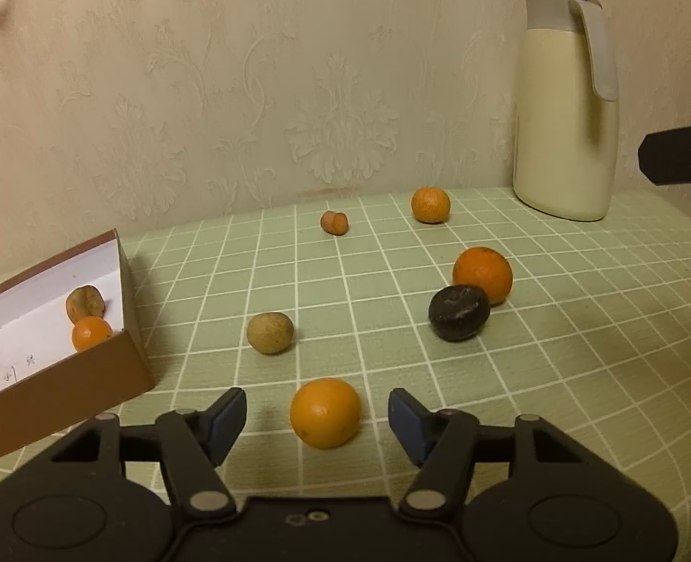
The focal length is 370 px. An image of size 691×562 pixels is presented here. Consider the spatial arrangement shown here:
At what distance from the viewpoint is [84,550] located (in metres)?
0.03

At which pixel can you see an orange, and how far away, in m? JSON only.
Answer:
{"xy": [326, 412], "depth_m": 0.152}

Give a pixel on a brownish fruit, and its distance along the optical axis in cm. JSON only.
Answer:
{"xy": [85, 303], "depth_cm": 24.5}

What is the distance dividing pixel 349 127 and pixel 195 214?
0.22 m

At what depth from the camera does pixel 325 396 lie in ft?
0.51

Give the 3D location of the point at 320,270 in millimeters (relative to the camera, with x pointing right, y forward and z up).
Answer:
(-21, 300, 8)

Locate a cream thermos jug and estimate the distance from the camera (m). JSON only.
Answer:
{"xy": [567, 107], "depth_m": 0.298}

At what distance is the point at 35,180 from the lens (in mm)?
367

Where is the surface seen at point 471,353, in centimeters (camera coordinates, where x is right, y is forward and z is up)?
(7.5, 20.7, -4.2)

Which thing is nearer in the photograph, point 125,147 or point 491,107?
point 125,147

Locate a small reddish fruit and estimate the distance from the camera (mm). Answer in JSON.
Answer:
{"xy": [334, 221], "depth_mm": 345}

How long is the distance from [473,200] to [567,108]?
161 millimetres

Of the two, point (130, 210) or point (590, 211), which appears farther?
point (130, 210)

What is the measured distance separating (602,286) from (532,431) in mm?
240

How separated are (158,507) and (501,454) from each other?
0.09 metres

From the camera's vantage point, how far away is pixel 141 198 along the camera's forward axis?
1.372 ft

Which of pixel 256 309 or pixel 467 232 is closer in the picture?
pixel 256 309

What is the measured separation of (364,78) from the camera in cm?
38.6

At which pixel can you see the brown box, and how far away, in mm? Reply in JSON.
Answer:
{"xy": [81, 369], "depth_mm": 161}

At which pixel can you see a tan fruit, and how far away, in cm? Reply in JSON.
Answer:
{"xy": [270, 333], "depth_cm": 20.8}

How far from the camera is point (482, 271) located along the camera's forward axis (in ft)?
0.75

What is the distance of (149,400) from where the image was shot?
7.45 inches

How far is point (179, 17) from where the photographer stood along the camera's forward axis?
1.023ft
